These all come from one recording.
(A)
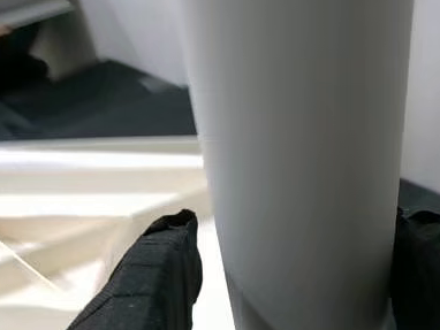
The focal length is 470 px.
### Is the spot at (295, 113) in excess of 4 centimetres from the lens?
yep

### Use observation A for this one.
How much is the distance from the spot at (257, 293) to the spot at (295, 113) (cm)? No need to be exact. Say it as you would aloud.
three centimetres

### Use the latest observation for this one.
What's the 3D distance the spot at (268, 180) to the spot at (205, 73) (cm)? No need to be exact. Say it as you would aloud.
two centimetres

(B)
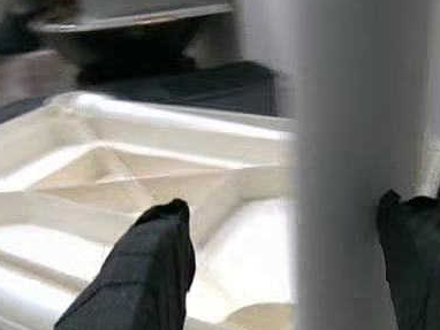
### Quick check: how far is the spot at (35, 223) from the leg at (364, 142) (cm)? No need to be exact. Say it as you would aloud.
thirty-five centimetres

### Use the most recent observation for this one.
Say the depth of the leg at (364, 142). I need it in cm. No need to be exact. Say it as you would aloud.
ten centimetres

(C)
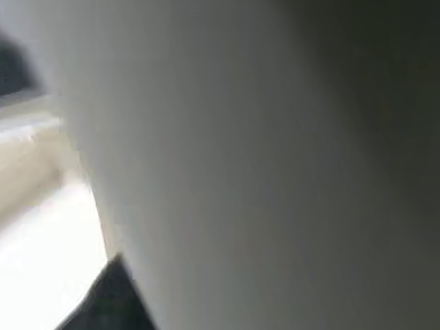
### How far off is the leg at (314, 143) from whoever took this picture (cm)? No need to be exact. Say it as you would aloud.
five centimetres

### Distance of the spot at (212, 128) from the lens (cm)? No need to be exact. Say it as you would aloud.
five centimetres

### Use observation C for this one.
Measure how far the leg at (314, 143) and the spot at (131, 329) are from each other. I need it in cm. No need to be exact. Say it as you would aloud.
four centimetres

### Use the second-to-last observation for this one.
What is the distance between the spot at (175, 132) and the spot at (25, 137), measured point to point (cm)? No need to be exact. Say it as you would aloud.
eighteen centimetres

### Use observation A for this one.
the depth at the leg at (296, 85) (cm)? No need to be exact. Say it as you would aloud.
six centimetres

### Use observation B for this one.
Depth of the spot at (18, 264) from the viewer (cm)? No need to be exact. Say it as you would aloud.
thirty-two centimetres

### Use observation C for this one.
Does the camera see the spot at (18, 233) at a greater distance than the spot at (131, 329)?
yep

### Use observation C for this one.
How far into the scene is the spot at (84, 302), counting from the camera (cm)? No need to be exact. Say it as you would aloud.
seven centimetres

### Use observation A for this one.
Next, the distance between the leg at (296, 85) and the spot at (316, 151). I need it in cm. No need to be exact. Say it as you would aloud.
one centimetre

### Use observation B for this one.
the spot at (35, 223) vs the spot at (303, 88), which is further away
the spot at (35, 223)

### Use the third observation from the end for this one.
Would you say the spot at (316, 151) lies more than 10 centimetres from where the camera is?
nope

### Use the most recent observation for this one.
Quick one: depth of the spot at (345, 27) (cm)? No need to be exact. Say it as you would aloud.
five centimetres

